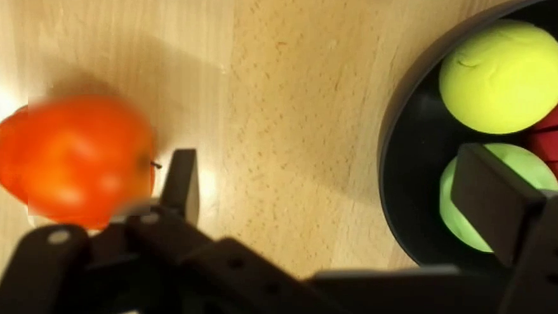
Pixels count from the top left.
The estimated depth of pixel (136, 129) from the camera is 25.7 cm.
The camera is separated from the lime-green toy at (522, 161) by 25.8 cm.
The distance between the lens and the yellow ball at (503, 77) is 22.9 cm.
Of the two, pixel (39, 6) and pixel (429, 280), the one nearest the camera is pixel (429, 280).
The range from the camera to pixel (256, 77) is 28.2 cm.
